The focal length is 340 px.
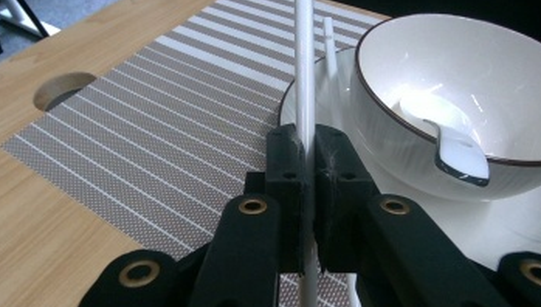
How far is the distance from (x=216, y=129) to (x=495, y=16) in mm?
1071

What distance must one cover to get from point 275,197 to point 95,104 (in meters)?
0.228

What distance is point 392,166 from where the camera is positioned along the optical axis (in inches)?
6.50

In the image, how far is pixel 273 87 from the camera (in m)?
0.269

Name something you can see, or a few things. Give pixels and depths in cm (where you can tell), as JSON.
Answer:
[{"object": "striped placemat", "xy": [169, 120], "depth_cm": 24.6}, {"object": "saucer", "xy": [534, 225], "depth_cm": 17.7}, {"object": "white chopstick", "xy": [303, 50]}, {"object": "spoon", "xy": [447, 138], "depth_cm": 12.0}, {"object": "white bowl", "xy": [479, 89], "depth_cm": 19.8}]

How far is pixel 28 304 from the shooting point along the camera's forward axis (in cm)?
16.6

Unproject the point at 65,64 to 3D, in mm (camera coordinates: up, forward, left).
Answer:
(78, 291, 179)

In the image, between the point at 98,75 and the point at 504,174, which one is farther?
the point at 98,75

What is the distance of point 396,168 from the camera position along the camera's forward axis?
0.535 feet

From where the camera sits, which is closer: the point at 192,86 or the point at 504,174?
the point at 504,174

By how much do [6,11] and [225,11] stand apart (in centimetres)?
168.1

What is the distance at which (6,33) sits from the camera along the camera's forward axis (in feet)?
4.773

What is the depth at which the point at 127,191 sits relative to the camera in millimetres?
207

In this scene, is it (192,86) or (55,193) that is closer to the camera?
(55,193)

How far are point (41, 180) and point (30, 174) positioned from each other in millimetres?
10

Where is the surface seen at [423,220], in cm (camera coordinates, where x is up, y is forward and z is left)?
(-1.4, 6.8, -3.1)

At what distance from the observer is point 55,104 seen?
27.0 centimetres

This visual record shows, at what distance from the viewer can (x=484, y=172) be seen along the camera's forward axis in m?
0.106
